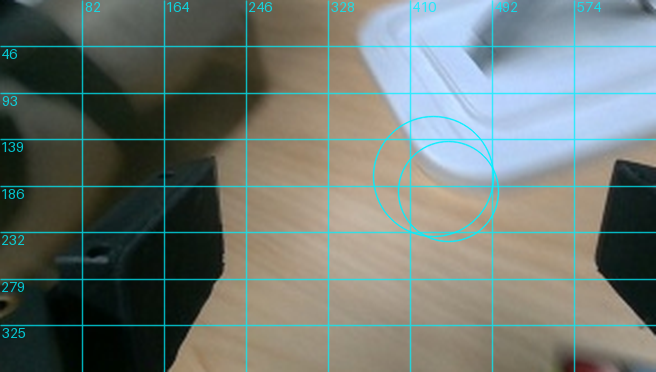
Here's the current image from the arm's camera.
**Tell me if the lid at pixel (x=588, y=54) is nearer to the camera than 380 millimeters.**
Yes

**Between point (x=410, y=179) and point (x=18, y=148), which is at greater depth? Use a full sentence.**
Of point (x=410, y=179) and point (x=18, y=148), the one sitting further away is point (x=410, y=179).

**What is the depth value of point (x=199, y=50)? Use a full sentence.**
The distance between the camera and point (x=199, y=50) comes out to 245 millimeters.

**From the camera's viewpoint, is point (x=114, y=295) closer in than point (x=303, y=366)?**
Yes

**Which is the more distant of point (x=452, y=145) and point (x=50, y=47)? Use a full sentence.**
In terms of distance to the camera, between point (x=452, y=145) and point (x=50, y=47) the larger belongs to point (x=452, y=145).

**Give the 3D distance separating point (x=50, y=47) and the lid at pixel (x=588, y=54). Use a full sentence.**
Measured in 3D, the distance from point (x=50, y=47) to the lid at pixel (x=588, y=54) is 289 millimeters.

